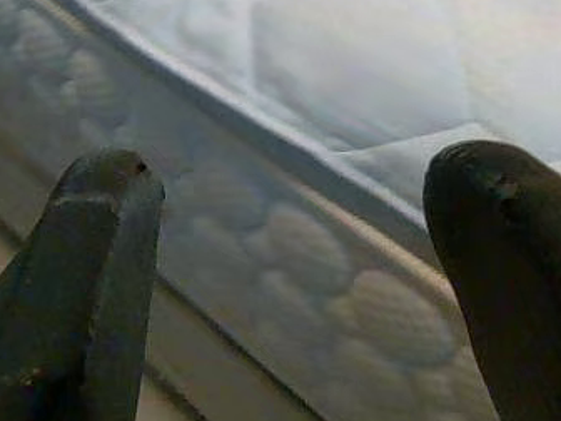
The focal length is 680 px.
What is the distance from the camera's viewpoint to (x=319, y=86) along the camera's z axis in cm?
38.5

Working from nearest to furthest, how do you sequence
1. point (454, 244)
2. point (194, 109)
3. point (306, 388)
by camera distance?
point (454, 244) < point (194, 109) < point (306, 388)

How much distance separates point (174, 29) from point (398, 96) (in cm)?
15.3

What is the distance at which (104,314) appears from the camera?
0.217 feet

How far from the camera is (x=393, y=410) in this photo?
472mm

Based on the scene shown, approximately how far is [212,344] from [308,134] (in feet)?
1.068

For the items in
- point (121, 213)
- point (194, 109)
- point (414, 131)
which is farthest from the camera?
point (194, 109)

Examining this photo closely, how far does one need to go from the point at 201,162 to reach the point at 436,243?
37.3cm

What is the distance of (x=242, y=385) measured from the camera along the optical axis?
65.7cm

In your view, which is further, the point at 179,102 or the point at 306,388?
the point at 306,388

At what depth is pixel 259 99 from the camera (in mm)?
399

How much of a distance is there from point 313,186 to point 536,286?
0.328m

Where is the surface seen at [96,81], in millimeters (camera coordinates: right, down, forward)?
(-142, -100, 511)

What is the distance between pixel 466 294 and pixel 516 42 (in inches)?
12.31

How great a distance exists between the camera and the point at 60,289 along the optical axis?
0.066 metres

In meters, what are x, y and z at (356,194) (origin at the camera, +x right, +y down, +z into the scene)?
(0.042, -0.009, 0.382)

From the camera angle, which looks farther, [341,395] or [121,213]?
[341,395]

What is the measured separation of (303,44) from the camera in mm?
394

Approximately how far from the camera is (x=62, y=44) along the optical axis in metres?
0.518

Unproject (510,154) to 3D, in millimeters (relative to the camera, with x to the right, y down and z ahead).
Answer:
(30, -8, 91)

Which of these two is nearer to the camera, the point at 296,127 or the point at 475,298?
the point at 475,298

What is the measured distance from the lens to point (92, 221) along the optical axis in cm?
7.4

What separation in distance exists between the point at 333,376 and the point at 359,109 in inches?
8.50
